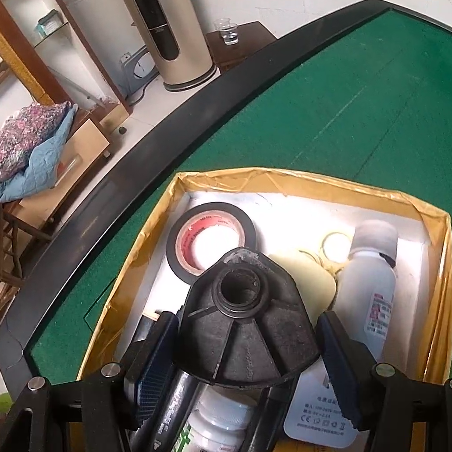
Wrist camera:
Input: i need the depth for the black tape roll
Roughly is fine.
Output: 17 centimetres
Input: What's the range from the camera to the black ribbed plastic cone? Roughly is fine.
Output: 10 centimetres
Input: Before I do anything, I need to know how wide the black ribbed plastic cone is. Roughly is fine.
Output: 6 centimetres
